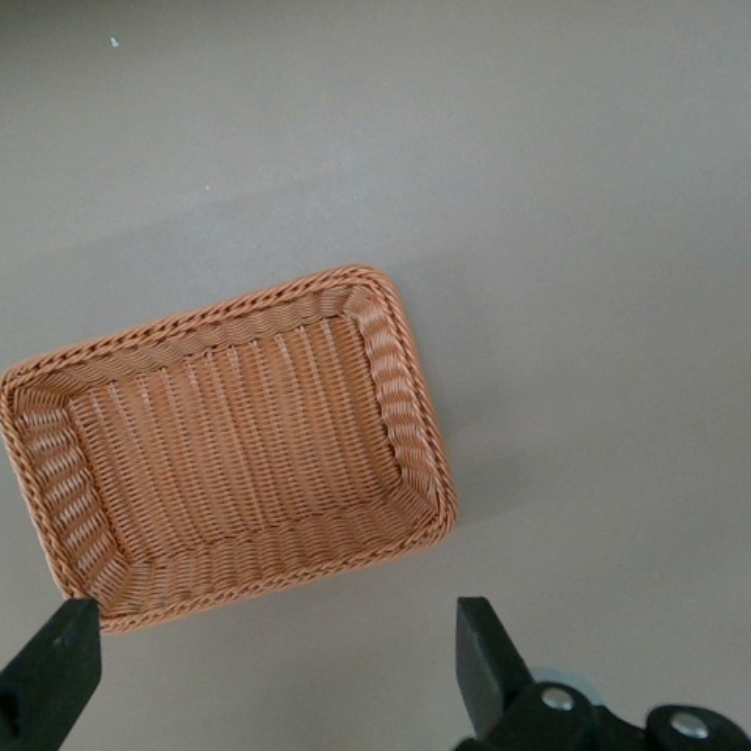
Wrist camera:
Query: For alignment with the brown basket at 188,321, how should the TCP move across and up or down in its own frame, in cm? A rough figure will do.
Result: Go 9 cm left and 8 cm up.
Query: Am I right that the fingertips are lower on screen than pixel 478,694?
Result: No.
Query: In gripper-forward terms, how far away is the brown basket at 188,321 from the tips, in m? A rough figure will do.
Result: 0.33 m ahead.
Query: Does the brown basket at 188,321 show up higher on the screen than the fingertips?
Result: Yes.
